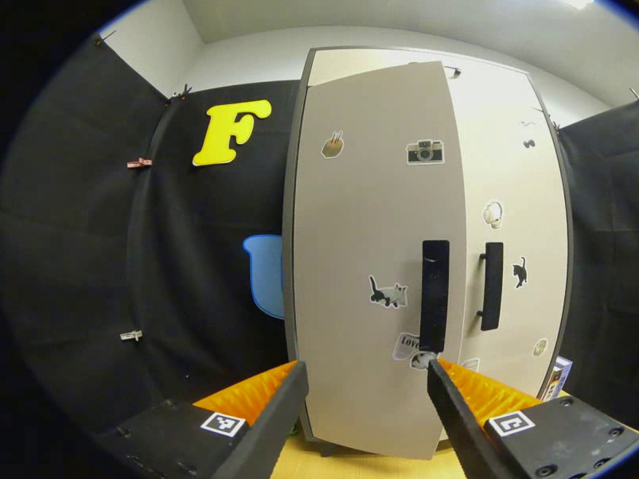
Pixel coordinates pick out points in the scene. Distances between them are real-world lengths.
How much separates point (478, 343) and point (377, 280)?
0.17 m

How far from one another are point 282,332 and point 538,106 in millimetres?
991

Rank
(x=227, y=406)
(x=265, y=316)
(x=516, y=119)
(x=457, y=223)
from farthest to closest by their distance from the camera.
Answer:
(x=265, y=316), (x=516, y=119), (x=457, y=223), (x=227, y=406)

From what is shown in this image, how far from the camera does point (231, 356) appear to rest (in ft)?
2.59

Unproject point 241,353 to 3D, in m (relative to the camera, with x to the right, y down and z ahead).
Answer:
(-0.294, 0.448, 0.791)

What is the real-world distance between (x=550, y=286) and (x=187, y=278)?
99.0 centimetres

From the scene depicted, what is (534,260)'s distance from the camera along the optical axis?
26.9 cm

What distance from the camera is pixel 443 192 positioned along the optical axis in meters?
0.26

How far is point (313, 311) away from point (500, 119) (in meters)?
0.45

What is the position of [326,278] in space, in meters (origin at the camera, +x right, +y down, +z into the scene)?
(0.009, 0.059, 0.342)

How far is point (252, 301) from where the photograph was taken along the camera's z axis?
0.81 metres

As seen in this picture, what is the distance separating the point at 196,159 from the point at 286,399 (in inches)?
38.53

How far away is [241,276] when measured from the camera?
2.672ft

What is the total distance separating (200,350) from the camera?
78.2 cm

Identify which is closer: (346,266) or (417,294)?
(417,294)

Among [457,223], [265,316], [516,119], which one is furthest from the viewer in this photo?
[265,316]

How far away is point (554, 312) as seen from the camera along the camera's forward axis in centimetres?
26.1

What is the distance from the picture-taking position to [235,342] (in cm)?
79.5

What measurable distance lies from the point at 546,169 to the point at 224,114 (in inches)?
41.77

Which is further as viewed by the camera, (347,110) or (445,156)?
(347,110)

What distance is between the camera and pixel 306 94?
399 mm

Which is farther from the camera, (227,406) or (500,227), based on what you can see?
(500,227)

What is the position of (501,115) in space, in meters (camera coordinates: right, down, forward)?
(0.287, -0.241, 0.293)
